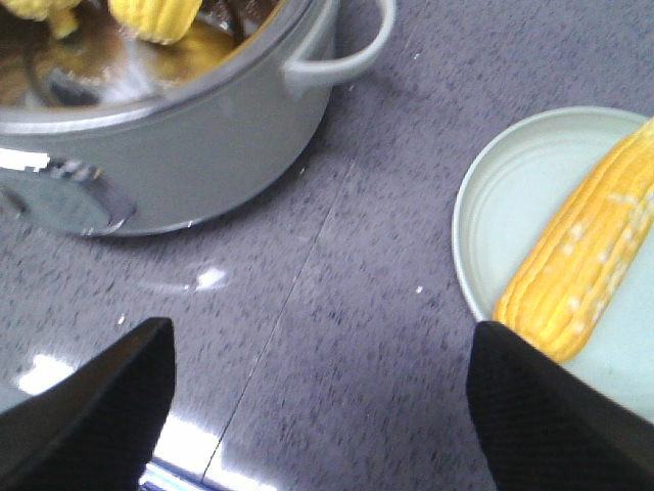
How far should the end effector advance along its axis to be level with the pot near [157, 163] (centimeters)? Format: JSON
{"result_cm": 12.2}
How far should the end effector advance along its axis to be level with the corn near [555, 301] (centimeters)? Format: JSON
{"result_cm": 13.0}
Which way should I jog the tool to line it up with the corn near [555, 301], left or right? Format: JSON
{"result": "right"}
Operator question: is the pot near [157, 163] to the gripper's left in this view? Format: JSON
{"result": true}
